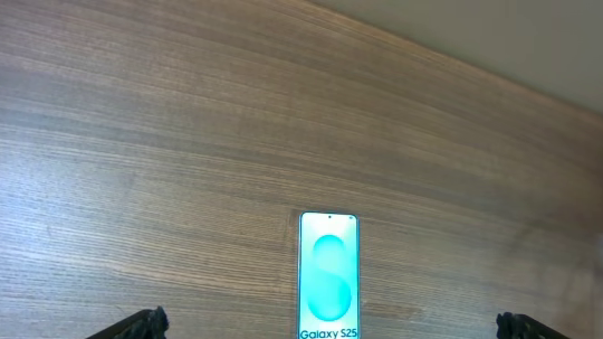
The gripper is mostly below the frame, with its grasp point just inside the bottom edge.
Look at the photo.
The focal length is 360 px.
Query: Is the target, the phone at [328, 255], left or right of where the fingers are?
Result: Left
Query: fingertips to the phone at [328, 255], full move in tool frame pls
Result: 10 mm to the left, 162 mm down, 271 mm forward
